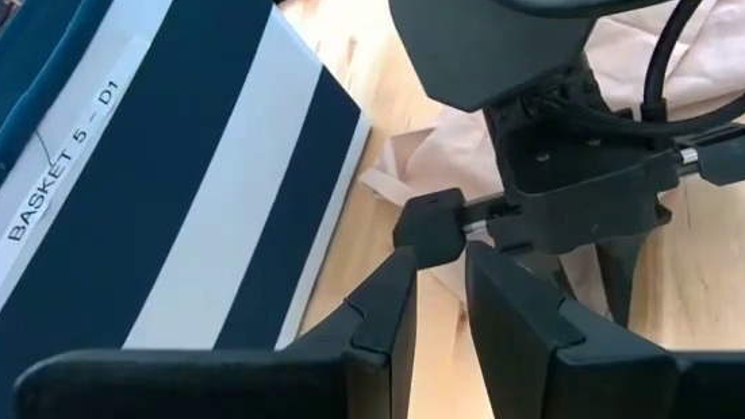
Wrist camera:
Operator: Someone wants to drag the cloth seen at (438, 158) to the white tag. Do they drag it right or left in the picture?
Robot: left
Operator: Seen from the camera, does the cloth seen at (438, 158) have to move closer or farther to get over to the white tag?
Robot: closer
